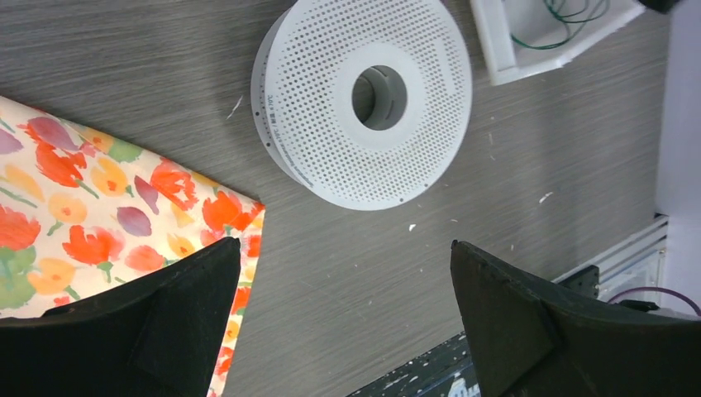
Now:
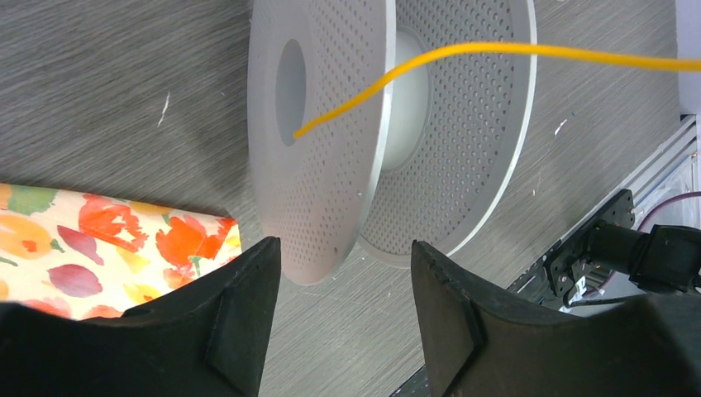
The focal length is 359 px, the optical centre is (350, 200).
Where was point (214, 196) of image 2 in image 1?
[253, 183]
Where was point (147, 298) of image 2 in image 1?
[181, 251]
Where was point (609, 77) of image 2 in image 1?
[595, 165]
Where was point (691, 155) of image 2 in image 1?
[659, 250]
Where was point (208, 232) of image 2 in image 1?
[243, 210]
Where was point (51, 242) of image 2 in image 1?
[127, 187]
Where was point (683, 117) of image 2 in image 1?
[657, 215]
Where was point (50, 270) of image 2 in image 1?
[118, 208]
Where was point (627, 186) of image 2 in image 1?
[596, 263]
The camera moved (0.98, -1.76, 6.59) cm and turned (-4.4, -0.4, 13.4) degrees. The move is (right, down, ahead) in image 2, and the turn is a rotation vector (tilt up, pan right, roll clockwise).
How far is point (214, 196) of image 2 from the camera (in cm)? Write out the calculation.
Match in image 1: (253, 183)
Lens distortion: small
Without the rotation = (253, 183) rotated by (4.4, 0.4, -13.4) degrees = (251, 178)
Parallax in x = 251 - 214 = 37 px
Pixels from centre = 251 - 350 = -99 px
Depth = (focal length × move right - pixels from centre × move ahead) / parallax = (359 × 0.98 - (-99) × 6.59) / 37 = (351.82 - (-652.41)) / 37 = 1004.23 / 37 = 27.1 cm
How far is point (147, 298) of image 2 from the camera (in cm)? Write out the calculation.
Match in image 1: (181, 251)
Lens distortion: small
Without the rotation = (181, 251) rotated by (4.4, 0.4, -13.4) degrees = (199, 260)
Parallax in x = 199 - 147 = 52 px
Pixels from centre = 199 - 350 = -151 px
Depth = (focal length × move right - pixels from centre × move ahead) / parallax = (359 × 0.98 - (-151) × 6.59) / 52 = (351.82 - (-995.09)) / 52 = 1346.91 / 52 = 25.9 cm
